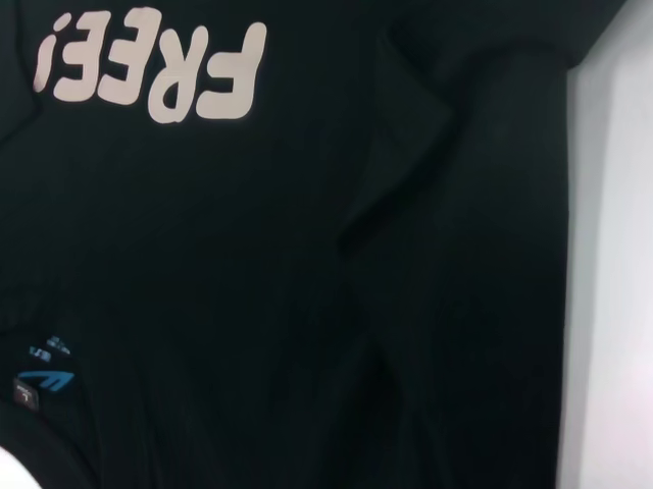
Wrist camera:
lens-to-surface at (227, 195) distance: 0.283 m
3D dist the surface at (630, 196) to the surface at (227, 195): 0.166 m
range the surface at (532, 304) to the surface at (635, 344): 0.032 m
Distance (the surface at (234, 63), the surface at (260, 345)): 0.138 m
viewer distance to the surface at (532, 304): 0.206 m
